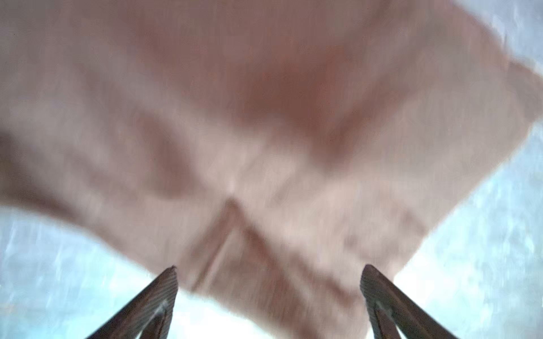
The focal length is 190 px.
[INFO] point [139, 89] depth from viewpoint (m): 0.13
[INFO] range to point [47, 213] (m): 0.15
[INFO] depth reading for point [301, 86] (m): 0.14
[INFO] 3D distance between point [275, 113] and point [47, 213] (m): 0.19
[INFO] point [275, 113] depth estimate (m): 0.14
